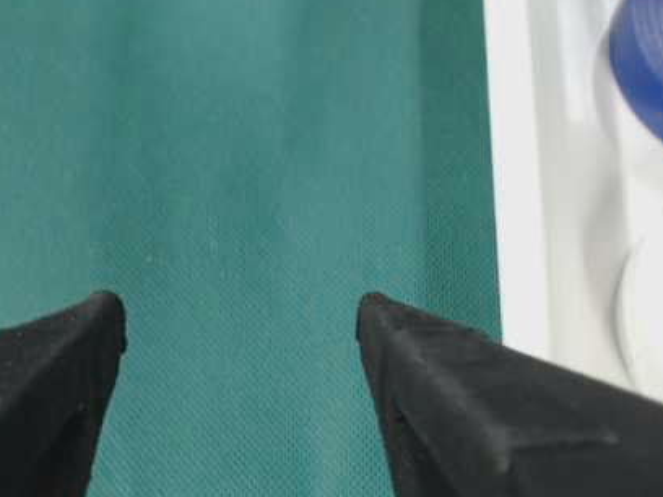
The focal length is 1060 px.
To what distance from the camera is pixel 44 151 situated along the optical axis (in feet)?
0.915

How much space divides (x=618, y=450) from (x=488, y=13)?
17.9 centimetres

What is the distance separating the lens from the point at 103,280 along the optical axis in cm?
26.6

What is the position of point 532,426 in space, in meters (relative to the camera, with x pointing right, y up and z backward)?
(0.018, -0.016, -0.097)

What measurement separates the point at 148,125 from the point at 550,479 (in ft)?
0.705

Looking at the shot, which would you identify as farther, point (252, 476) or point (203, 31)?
point (203, 31)

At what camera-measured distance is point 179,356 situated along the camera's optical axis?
0.850 ft

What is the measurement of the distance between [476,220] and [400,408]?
0.489ft

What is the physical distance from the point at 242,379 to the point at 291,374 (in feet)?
0.039

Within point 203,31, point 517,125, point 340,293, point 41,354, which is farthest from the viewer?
point 203,31

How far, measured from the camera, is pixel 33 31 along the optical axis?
0.961ft

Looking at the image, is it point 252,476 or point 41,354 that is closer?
point 41,354

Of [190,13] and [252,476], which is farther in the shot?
[190,13]

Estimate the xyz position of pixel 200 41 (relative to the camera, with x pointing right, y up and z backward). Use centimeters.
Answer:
(-3.6, 5.8, -29.4)

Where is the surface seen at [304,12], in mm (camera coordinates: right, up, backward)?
(-8, 66, -299)

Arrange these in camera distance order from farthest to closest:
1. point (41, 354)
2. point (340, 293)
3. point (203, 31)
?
point (203, 31)
point (340, 293)
point (41, 354)

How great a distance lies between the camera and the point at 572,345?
0.261m

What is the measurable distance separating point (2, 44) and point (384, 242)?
120 millimetres

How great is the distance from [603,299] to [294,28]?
111 mm

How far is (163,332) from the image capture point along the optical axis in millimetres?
261

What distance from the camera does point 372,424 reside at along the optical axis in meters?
0.255

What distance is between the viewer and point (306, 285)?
0.878 feet

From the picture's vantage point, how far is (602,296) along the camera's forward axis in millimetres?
268
